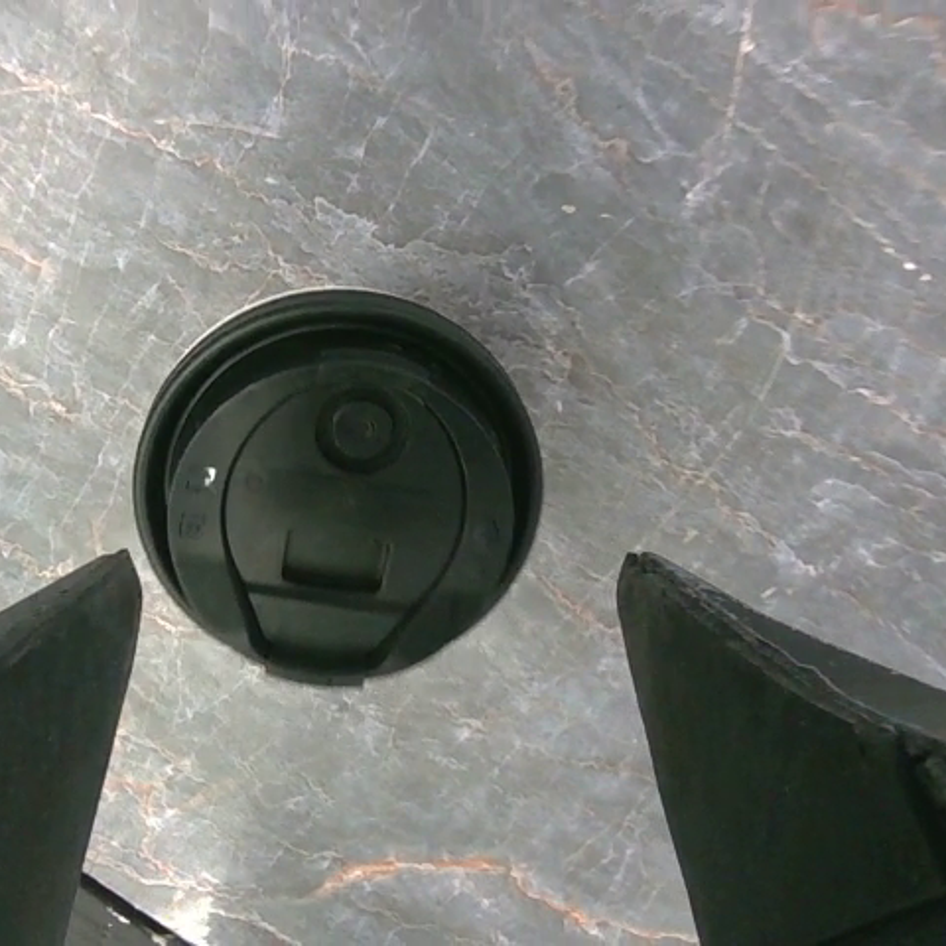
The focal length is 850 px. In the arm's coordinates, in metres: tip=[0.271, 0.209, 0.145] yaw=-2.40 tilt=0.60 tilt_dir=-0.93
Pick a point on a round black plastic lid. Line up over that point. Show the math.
Round black plastic lid: at (339, 458)
Spot straight below the gripper: (369, 521)
Gap right in the picture: about -0.006 m
Gap up in the picture: about 0.015 m
Picture right, in the arm's axes = (cos(yaw), sin(yaw)) = (cos(-2.40), sin(-2.40)) = (-0.737, -0.675)
Picture up, in the arm's axes = (-sin(yaw), cos(yaw)) = (0.675, -0.737)
Move = gap right * picture right + gap up * picture up = -0.006 * (-0.737, -0.675) + 0.015 * (0.675, -0.737) = (0.015, -0.007) m
New position = tip + move = (0.271, 0.209) + (0.015, -0.007) = (0.286, 0.202) m
Distance to move = sqrt(0.015^2 + (-0.007)^2) = 0.017 m
Lined up before moving (within 0.02 m)? 0.017 < 0.02, so yes
